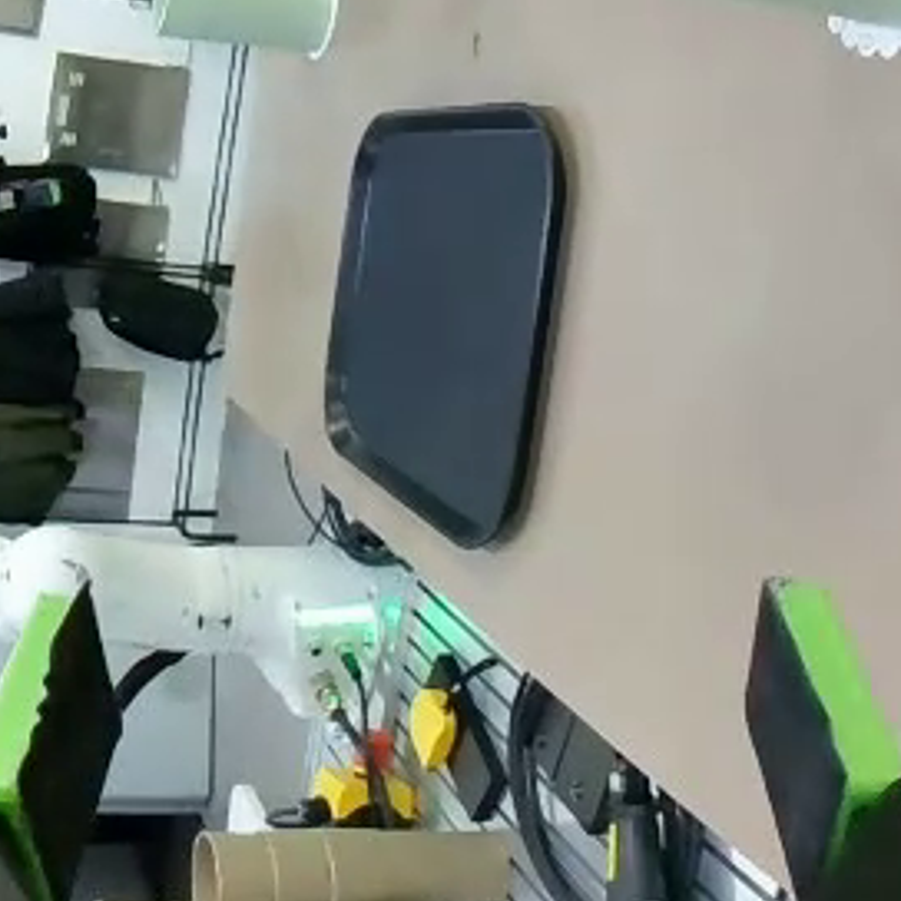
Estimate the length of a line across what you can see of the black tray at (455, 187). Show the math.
Physical size ≈ 26.5 cm
Edge pixels: (417, 515), (468, 108)
Apparent size = √((468 − 417)² + (515 − 108)²) = 410 px
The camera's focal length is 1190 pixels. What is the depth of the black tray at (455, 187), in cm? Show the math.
Distance from the camera = focal length × physical size / apparent size = 1190 × 26.5 / 410 = 76.9 cm
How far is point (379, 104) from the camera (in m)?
0.945
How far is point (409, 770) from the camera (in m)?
1.098
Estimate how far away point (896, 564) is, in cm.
39.5
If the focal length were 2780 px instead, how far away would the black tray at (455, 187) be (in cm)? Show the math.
Distance from the camera = focal length × physical size / apparent size = 2780 × 26.5 / 410 = 179.7 cm
